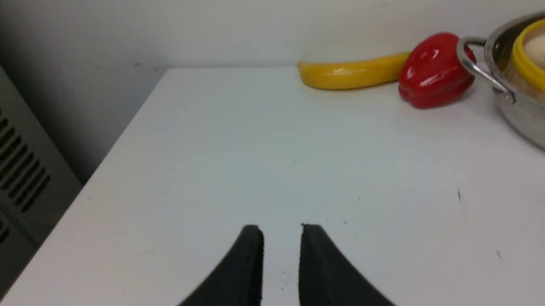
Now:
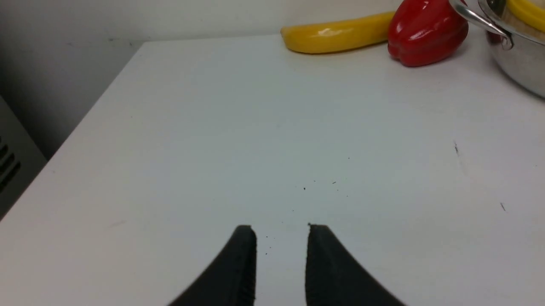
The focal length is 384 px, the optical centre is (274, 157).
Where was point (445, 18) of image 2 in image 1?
[453, 68]
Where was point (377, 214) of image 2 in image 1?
[383, 259]
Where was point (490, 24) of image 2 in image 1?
[494, 80]
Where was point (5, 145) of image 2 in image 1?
[37, 160]
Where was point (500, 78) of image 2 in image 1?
[503, 125]
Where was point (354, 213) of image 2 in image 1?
[362, 257]
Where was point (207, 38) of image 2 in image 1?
[228, 67]
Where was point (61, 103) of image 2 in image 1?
[87, 119]
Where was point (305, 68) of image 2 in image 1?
[320, 104]
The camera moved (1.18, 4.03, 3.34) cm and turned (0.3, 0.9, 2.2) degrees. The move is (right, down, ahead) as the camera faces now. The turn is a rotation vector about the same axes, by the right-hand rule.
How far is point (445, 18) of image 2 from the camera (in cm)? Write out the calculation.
Same point in image 1: (453, 68)
Lens distortion: small
Corrected for the turn = (453, 68) rotated by (-0.3, -0.9, -2.2) degrees = (442, 64)
Shift in y = 64 - 18 = 46 px
Pixels from centre = 64 - 157 = -93 px
Depth = (focal length * move down - pixels from centre * move ahead) / shift = (384 * 4.03 - (-93) * 3.34) / 46 = (1547.52 - (-310.62)) / 46 = 1858.14 / 46 = 40.4 cm
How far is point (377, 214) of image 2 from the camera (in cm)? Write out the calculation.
Same point in image 1: (383, 259)
Lens distortion: small
Corrected for the turn = (383, 259) rotated by (-0.3, -0.9, -2.2) degrees = (381, 257)
Shift in y = 257 - 214 = 43 px
Pixels from centre = 257 - 157 = 100 px
Depth = (focal length * move down - pixels from centre * move ahead) / shift = (384 * 4.03 - 100 * 3.34) / 43 = (1547.52 - 334) / 43 = 1213.52 / 43 = 28.2 cm
